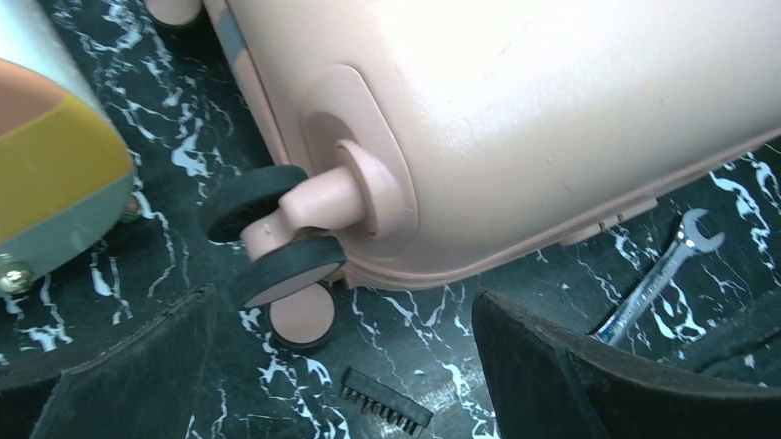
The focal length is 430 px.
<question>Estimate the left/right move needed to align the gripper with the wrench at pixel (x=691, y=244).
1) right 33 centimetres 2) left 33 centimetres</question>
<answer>1)</answer>
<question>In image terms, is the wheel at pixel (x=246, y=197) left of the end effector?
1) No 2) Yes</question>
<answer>2)</answer>
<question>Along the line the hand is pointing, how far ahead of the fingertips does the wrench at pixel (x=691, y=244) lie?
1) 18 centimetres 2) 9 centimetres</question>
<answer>1)</answer>
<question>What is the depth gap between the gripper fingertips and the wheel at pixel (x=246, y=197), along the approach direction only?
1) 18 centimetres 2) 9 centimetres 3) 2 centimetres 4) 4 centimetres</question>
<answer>4)</answer>
